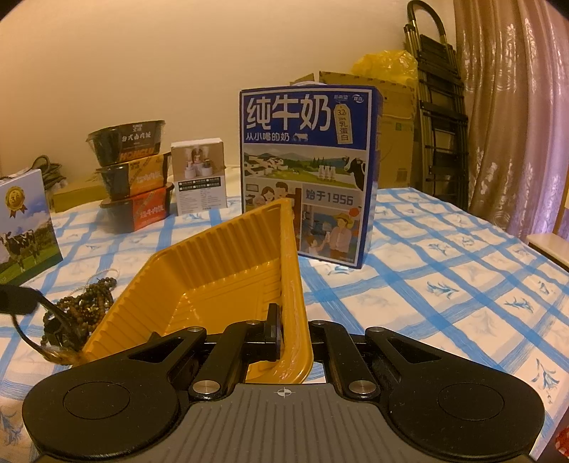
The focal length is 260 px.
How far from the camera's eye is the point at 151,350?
0.233 feet

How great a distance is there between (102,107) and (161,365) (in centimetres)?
134.7

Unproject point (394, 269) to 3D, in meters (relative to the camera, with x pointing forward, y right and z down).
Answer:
(0.408, 0.180, 0.037)

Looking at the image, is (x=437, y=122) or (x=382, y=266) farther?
(x=437, y=122)

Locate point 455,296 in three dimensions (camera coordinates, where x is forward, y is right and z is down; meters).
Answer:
(0.333, 0.256, 0.074)

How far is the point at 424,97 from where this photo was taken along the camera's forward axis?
3.863 feet

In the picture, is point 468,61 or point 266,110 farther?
point 468,61

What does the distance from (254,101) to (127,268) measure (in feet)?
1.156

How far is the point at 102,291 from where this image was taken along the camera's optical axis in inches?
12.61

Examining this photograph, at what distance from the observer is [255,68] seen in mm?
1055

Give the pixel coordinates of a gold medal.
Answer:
(15, 199)

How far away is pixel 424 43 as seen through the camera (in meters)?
1.084

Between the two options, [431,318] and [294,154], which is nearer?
[431,318]

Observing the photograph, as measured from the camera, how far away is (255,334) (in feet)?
0.302

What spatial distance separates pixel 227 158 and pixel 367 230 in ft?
3.190

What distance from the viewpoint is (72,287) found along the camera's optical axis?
1.115 feet

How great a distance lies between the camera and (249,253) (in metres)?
0.305

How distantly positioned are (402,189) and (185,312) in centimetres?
86.9
